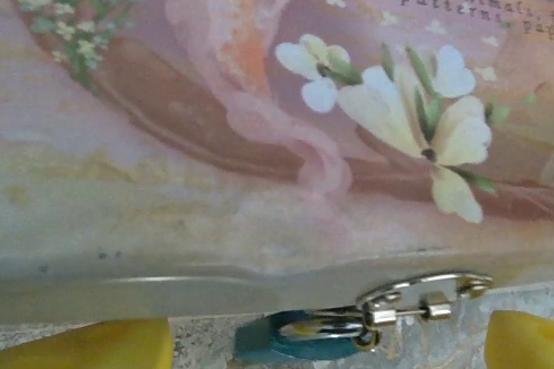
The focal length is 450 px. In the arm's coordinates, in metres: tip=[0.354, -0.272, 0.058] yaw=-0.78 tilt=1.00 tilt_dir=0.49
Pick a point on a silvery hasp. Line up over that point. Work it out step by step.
Silvery hasp: pixel (425, 295)
Going straight down, the gripper lands at: (322, 333)
Error right in the picture ≈ 0.001 m
Error up in the picture ≈ 0.001 m
Picture right, in the arm's axes = (cos(yaw), sin(yaw)) = (cos(-0.78), sin(-0.78)) = (0.711, -0.703)
Picture up, in the arm's axes = (-sin(yaw), cos(yaw)) = (0.703, 0.711)
Move = error right · picture right + error up · picture up = 0.001 · (0.711, -0.703) + 0.001 · (0.703, 0.711) = (0.001, 0.000) m
New position = tip + move = (0.354, -0.272) + (0.001, 0.000) = (0.355, -0.272) m
Distance to move = √(0.001² + 0.000²) = 0.001 m
Lined up before moving (within 0.02 m)? 0.001 < 0.02, so yes
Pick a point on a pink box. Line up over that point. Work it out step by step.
Pink box: pixel (293, 125)
Going straight down, the gripper lands at: (322, 333)
Error right in the picture ≈ -0.025 m
Error up in the picture ≈ 0.018 m
Picture right, in the arm's axes = (cos(yaw), sin(yaw)) = (cos(-0.78), sin(-0.78)) = (0.711, -0.703)
Picture up, in the arm's axes = (-sin(yaw), cos(yaw)) = (0.703, 0.711)
Move = error right · picture right + error up · picture up = -0.025 · (0.711, -0.703) + 0.018 · (0.703, 0.711) = (-0.005, 0.030) m
New position = tip + move = (0.354, -0.272) + (-0.005, 0.030) = (0.349, -0.242) m
Distance to move = √((-0.005)² + 0.030²) = 0.030 m
Lined up before moving (within 0.02 m)? 0.030 ≥ 0.02, so no
